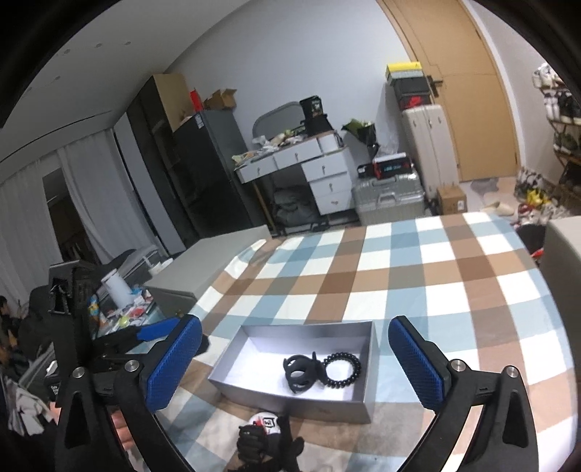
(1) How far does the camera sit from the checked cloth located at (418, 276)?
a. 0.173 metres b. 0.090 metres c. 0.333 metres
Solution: c. 0.333 metres
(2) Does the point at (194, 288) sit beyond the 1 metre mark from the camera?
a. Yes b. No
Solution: b. No
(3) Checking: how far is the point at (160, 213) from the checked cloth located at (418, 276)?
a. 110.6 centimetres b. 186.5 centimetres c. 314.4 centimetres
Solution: c. 314.4 centimetres
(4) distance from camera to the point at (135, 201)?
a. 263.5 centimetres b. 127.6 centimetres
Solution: a. 263.5 centimetres
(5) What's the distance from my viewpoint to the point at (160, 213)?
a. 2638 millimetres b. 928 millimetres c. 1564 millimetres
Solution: a. 2638 millimetres
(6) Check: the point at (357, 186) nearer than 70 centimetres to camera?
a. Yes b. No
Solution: b. No
